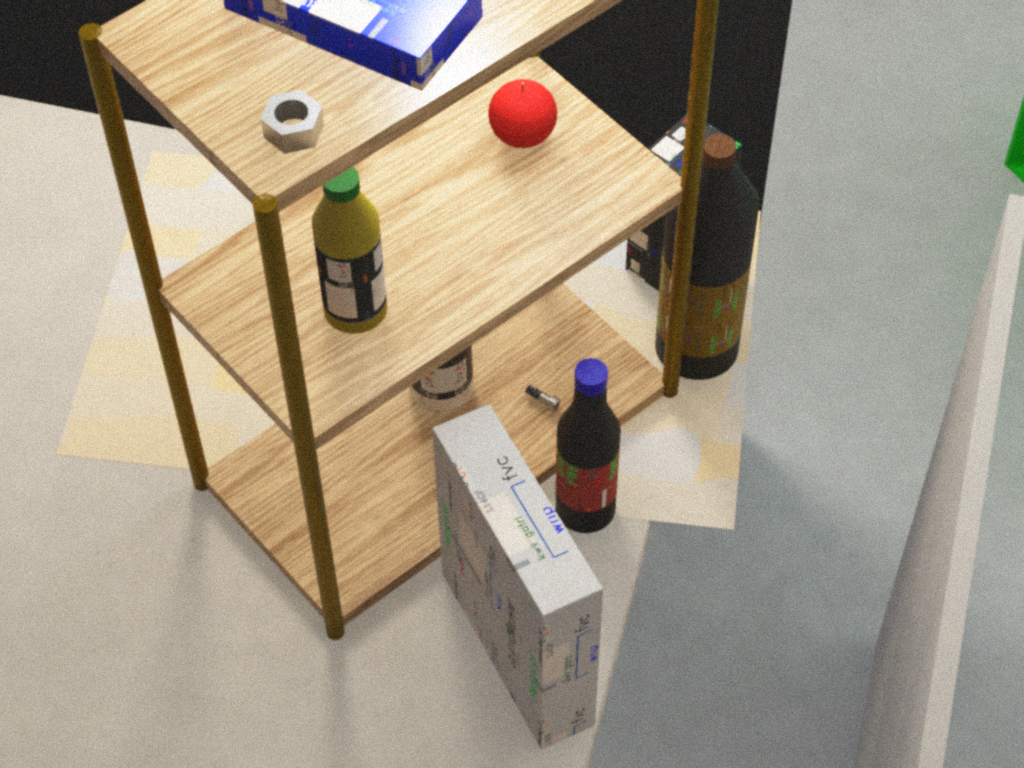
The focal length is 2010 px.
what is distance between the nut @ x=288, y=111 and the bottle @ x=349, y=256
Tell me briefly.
Estimated: 0.21 metres.

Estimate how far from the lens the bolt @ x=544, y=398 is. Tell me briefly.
2.03 metres from the camera.

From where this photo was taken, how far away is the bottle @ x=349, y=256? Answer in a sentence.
It's about 1.63 metres away.

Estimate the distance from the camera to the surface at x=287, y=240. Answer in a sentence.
The depth is 1.77 metres.

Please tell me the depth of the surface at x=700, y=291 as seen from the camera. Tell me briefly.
Maybe 1.96 metres.

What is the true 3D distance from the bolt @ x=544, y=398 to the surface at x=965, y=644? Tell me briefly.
roughly 1.05 metres

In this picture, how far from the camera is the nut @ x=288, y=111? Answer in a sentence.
I'd estimate 1.44 metres.

